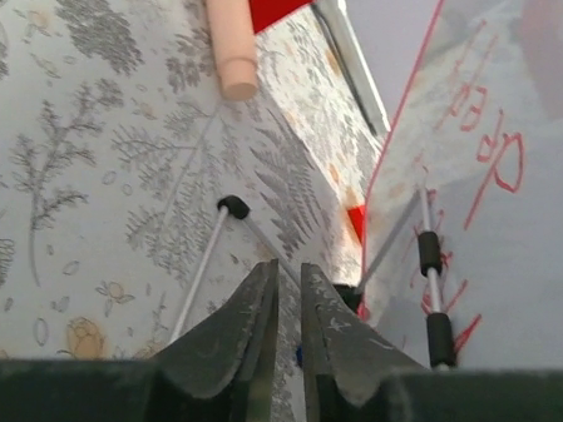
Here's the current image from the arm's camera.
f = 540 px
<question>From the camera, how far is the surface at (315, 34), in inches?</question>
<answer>~27.6 inches</answer>
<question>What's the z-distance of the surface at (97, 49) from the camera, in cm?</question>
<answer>~28.8 centimetres</answer>
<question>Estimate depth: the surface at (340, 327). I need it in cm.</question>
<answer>~9.4 centimetres</answer>
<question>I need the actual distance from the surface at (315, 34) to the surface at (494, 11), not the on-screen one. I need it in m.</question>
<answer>~0.447 metres</answer>
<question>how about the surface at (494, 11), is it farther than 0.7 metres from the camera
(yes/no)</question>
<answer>no</answer>
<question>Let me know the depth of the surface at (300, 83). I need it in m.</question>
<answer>~0.567 metres</answer>
